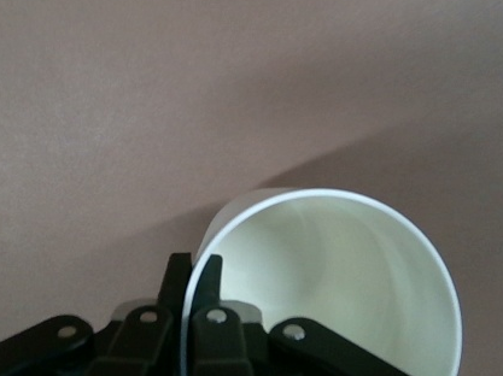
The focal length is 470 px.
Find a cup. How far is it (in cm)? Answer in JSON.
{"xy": [328, 256], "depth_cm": 20.0}
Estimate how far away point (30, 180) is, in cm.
23.7
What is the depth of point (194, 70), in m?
0.232
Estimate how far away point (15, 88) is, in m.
0.236
